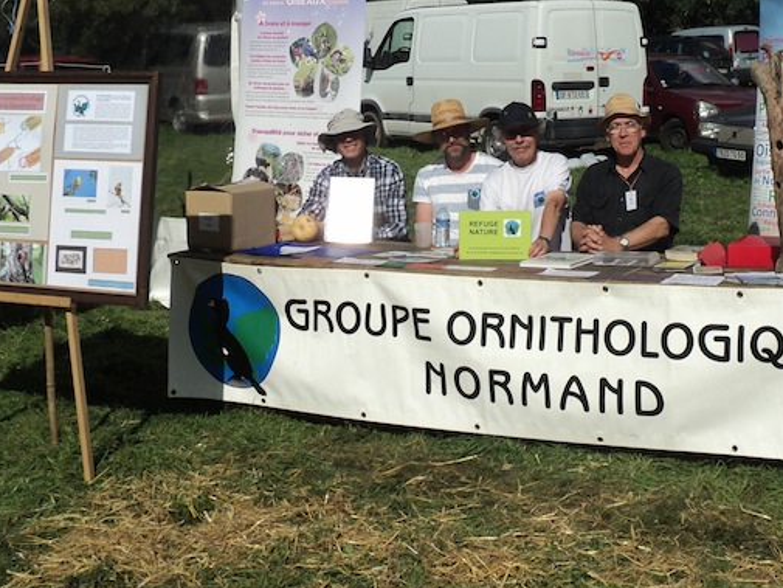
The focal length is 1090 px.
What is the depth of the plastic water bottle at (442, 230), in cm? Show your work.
Endpoints: (440, 207), (443, 248)
Actual size ≈ 20.9 cm
Apparent size = √((443 − 440)² + (248 − 207)²) = 41 px
Distance = focal length × actual size ÷ apparent size = 1090 × 20.9 ÷ 41 = 555.6 cm
